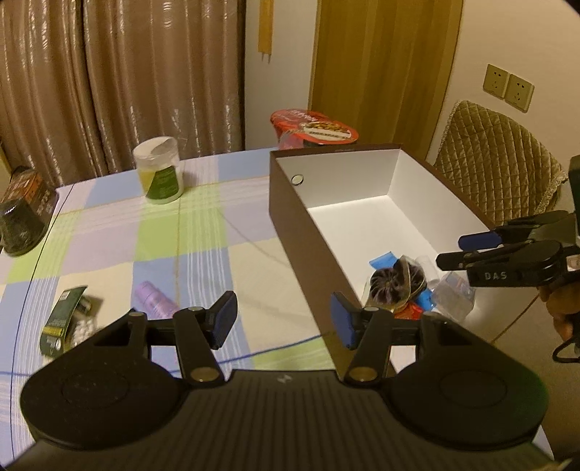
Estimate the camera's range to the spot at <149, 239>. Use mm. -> Approx. 392 millimeters
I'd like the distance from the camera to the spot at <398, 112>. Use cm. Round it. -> Approx. 71 centimeters
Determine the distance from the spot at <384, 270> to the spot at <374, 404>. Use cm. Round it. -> Approx. 28 centimeters
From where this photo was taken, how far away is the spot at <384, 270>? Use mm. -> Approx. 307 millimeters
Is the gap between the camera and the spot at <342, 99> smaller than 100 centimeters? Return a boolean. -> True
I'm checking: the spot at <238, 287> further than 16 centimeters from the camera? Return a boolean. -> True
